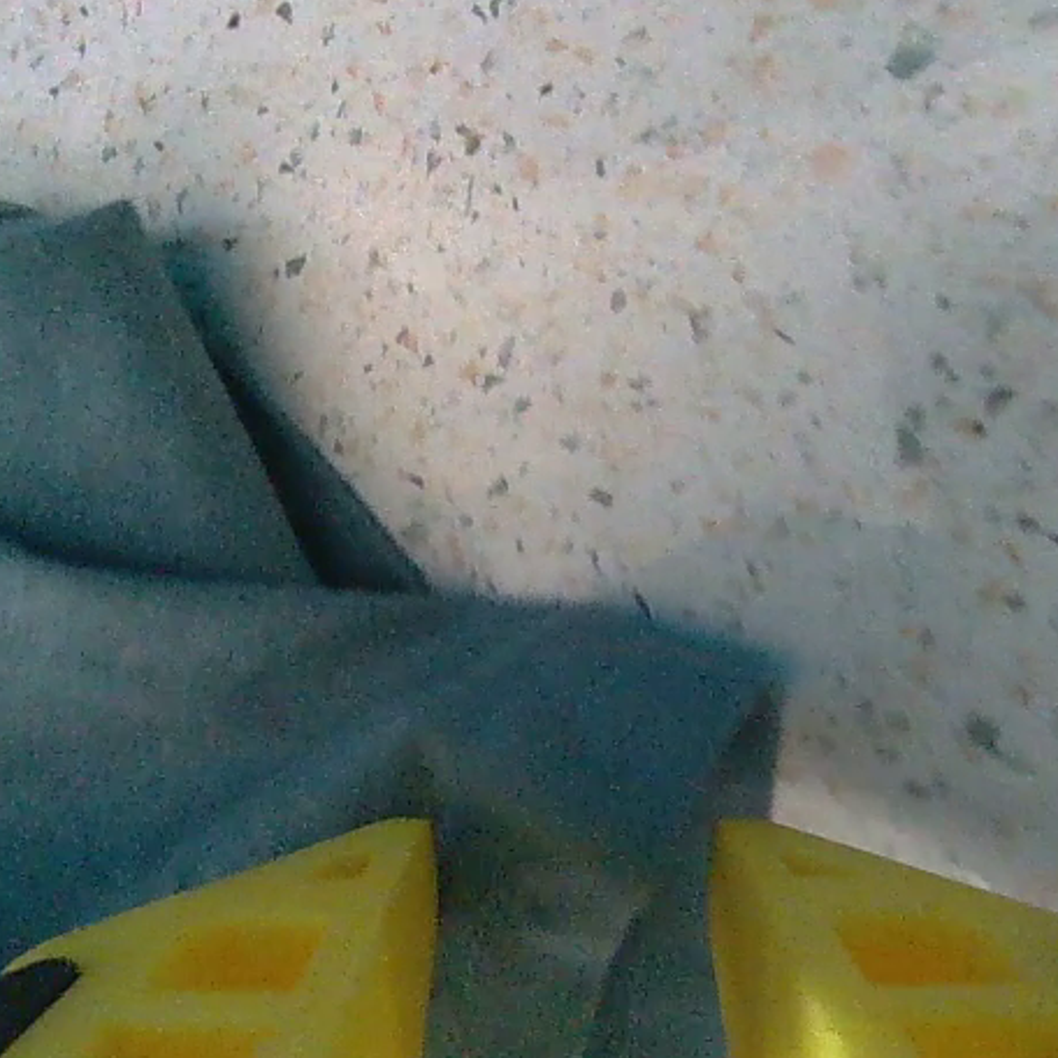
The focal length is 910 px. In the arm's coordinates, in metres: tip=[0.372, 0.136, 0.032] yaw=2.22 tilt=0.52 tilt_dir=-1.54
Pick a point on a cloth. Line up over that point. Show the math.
Cloth: at (555, 887)
Where the gripper would land: (571, 864)
Offset right in the picture ≈ -0.001 m
Offset up in the picture ≈ -0.002 m
Picture right, in the arm's axes = (cos(yaw), sin(yaw)) = (cos(2.22), sin(2.22)) = (-0.605, 0.797)
Picture up, in the arm's axes = (-sin(yaw), cos(yaw)) = (-0.797, -0.605)
Move = offset right × picture right + offset up × picture up = -0.001 × (-0.605, 0.797) + (-0.002) × (-0.797, -0.605) = (0.002, 0.000) m
New position = tip + move = (0.372, 0.136) + (0.002, 0.000) = (0.374, 0.136) m
Distance to move = √(0.002² + 0.000²) = 0.002 m
Lined up already (within 0.02 m)? 0.002 < 0.02, so yes
